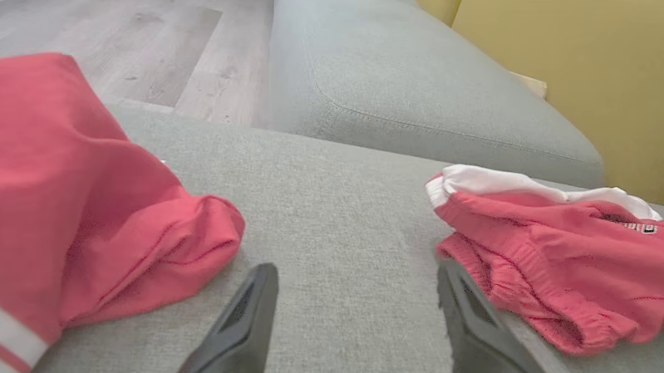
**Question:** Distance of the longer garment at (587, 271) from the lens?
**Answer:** Looks like 21 centimeters.

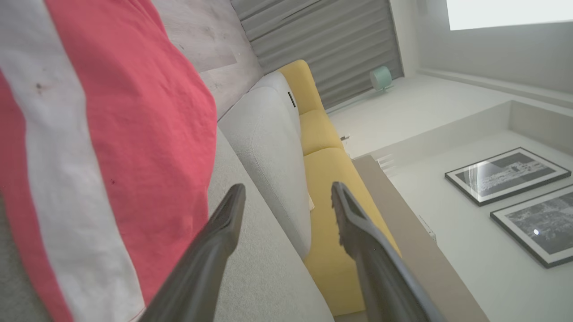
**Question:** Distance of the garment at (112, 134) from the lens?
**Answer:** Looks like 13 centimeters.

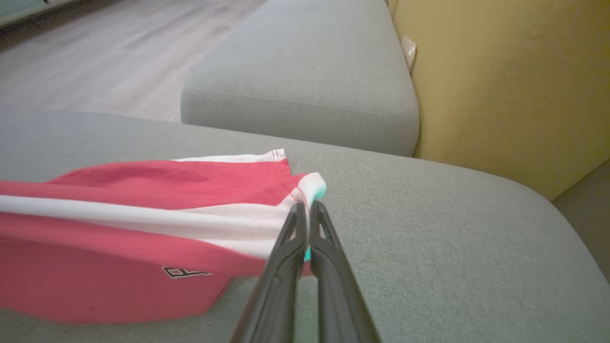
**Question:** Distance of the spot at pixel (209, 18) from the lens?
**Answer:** Looks like 184 centimeters.

